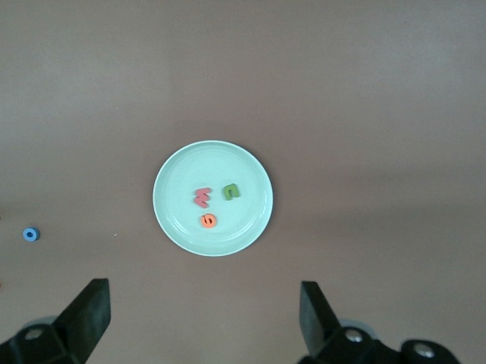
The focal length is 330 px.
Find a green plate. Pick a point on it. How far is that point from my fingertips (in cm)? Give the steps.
Where the fingertips would meet: pixel (207, 288), depth ≈ 16.4 cm
Green plate: pixel (168, 220), depth ≈ 55.6 cm
Forward = object depth - fingertip depth = 55.6 - 16.4 = 39.2 cm
Right of the fingertips ≈ -9.2 cm
Down from the fingertips ≈ 2.6 cm
Total distance = sqrt(forward^2 + right^2 + down^2) = sqrt(39.2^2 + (-9.2)^2 + 2.6^2) = 40.3 cm
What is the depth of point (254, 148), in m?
0.540
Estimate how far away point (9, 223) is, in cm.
58.4
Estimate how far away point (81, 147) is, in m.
0.552
